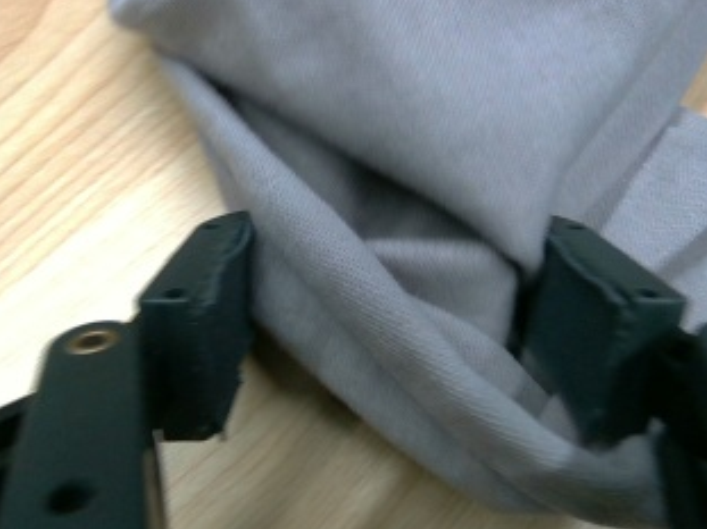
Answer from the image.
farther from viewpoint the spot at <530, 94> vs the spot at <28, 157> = The spot at <28, 157>.
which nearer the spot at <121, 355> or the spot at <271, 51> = The spot at <121, 355>.
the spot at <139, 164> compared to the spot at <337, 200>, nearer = The spot at <337, 200>.
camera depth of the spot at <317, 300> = 0.088 m.
